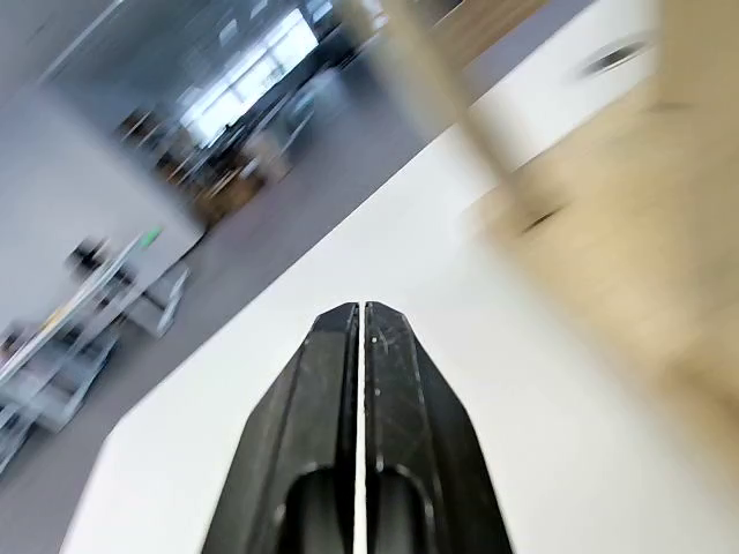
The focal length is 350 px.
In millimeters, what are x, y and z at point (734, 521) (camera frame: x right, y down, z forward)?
(117, 72, 108)

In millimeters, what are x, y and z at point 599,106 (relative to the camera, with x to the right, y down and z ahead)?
(195, -160, 296)

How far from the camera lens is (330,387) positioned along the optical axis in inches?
2.46

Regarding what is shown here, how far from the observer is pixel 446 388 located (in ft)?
0.22

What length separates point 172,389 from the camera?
0.45 metres

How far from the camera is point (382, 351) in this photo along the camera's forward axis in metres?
0.07

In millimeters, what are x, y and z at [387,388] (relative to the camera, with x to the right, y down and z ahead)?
(3, 16, 62)

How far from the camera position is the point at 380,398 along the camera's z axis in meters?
0.06

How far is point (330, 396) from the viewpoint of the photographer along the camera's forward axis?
0.200 ft

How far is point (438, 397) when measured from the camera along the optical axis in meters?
0.06

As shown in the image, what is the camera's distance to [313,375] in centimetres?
6.5

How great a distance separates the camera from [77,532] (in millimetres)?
354
